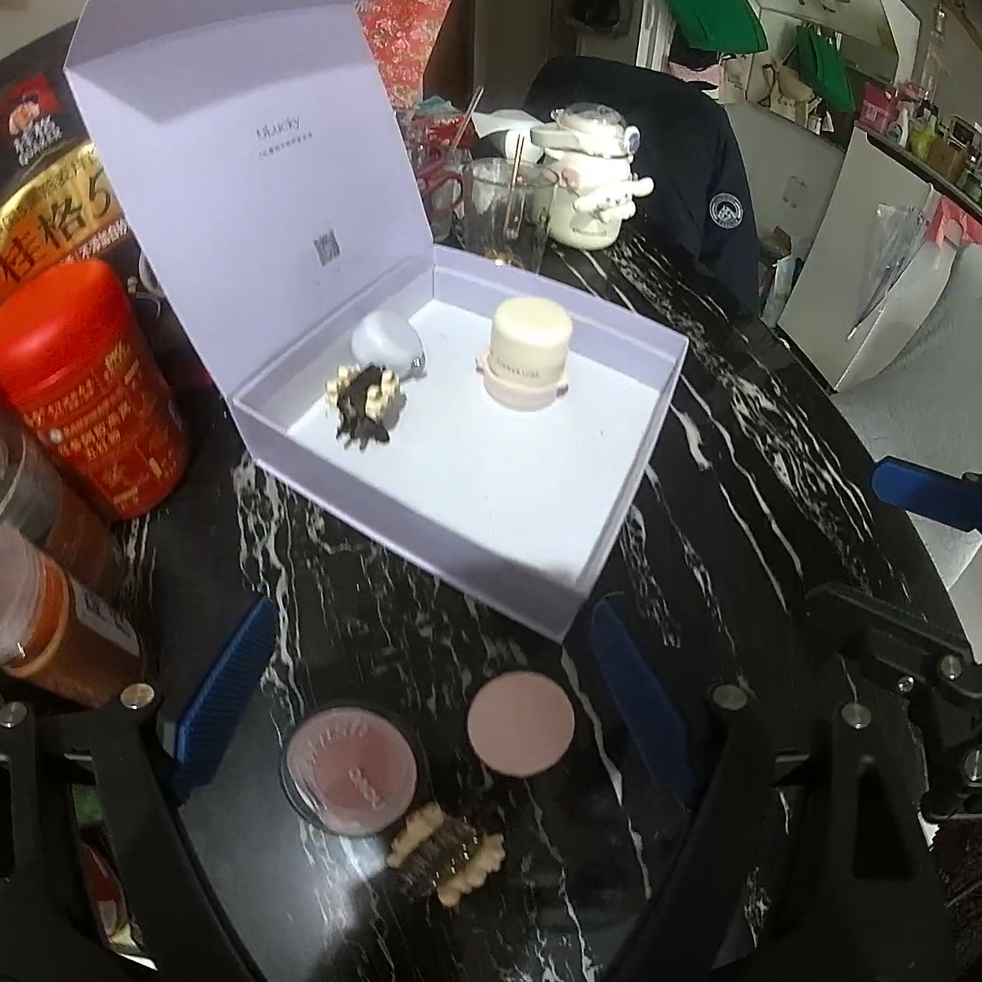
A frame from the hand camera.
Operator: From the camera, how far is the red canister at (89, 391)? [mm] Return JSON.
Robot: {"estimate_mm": 205}
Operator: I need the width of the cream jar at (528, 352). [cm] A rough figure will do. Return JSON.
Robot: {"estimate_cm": 6}
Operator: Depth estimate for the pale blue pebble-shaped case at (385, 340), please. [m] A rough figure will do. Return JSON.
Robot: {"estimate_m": 0.32}
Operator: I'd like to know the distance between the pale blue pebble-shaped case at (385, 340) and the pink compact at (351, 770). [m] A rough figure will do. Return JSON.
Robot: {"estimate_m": 0.26}
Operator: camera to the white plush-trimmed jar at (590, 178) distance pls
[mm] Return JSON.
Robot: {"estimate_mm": 414}
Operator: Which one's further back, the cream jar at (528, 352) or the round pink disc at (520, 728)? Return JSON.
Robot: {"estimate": "cream jar"}
